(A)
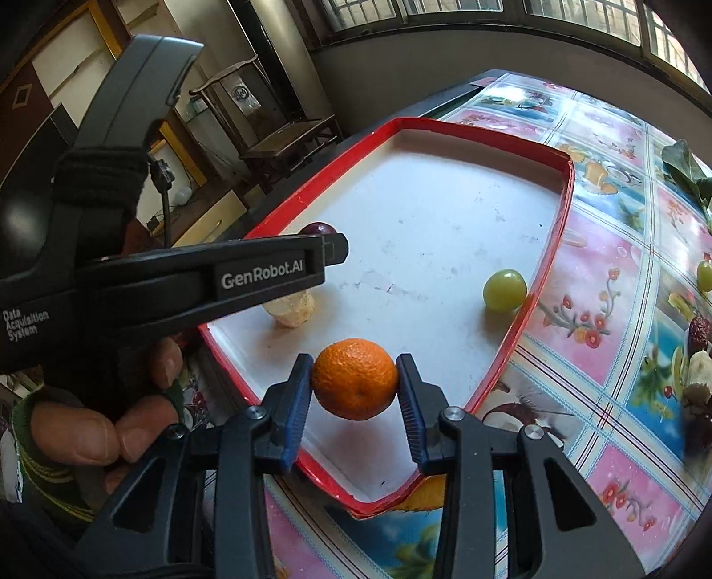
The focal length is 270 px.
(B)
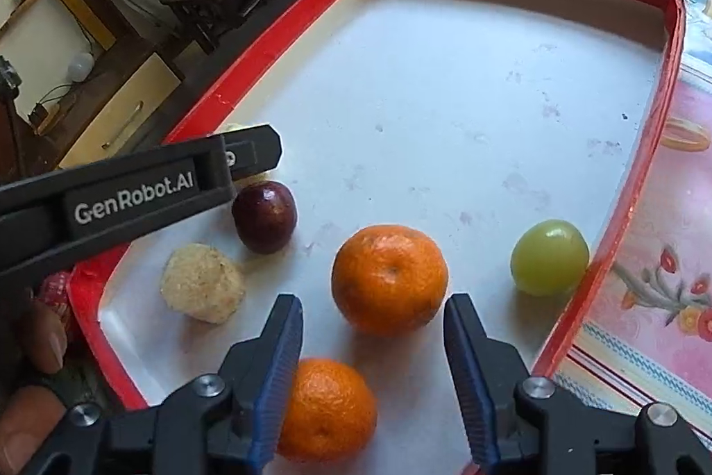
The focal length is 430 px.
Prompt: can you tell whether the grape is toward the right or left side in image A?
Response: right

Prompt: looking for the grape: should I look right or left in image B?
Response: right

